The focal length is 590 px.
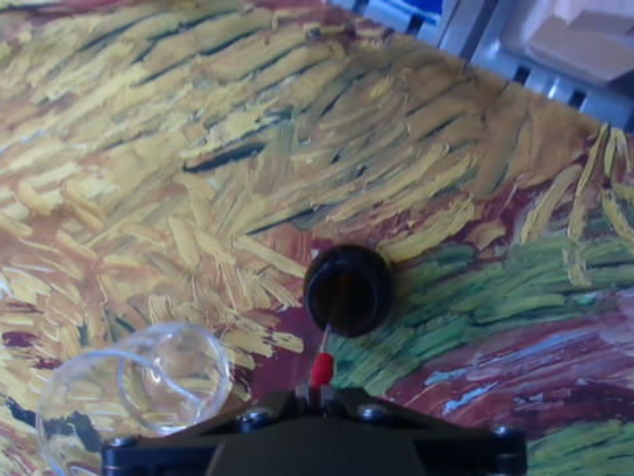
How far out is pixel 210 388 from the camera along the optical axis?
1.413 ft

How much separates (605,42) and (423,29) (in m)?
0.121

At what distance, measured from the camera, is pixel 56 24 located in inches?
16.94

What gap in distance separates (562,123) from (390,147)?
0.378ft

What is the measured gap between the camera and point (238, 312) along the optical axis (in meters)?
0.429

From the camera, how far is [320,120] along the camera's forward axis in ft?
1.363

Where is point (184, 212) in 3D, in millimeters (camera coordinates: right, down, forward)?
(-95, -18, 429)

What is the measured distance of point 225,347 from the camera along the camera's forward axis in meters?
0.430

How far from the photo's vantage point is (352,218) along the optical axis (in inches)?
16.41

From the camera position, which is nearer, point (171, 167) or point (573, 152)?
point (573, 152)

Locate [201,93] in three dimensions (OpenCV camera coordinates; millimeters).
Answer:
(-82, -102, 423)

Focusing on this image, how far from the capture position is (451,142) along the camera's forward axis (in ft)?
1.336

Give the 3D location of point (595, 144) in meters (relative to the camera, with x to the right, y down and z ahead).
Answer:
(0.186, -0.062, 0.398)

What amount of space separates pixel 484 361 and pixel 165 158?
265 millimetres

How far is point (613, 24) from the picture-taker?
0.306m

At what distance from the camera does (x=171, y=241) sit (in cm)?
43.1

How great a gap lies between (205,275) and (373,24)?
0.211 meters

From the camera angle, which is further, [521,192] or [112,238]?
[112,238]

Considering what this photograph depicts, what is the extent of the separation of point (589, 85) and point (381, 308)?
21.2cm

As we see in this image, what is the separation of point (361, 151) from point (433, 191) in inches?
2.25
